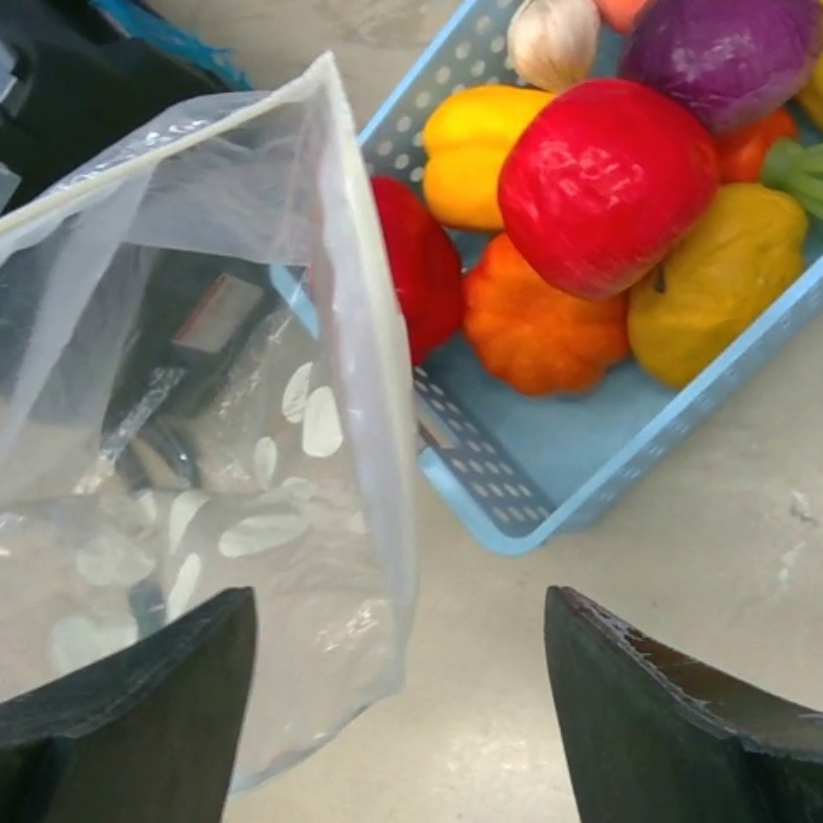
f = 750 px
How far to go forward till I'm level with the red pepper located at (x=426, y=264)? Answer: I'd say 21.9 cm.
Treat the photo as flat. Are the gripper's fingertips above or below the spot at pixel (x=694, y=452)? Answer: The gripper's fingertips appear below the spot at pixel (x=694, y=452) in the photo.
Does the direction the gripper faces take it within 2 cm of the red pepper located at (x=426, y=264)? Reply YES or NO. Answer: NO
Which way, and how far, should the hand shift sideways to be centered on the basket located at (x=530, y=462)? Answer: Just about 7.0 cm right.
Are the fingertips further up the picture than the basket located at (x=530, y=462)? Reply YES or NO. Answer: NO.
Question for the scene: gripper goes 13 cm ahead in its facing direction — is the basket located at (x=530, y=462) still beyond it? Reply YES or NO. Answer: YES
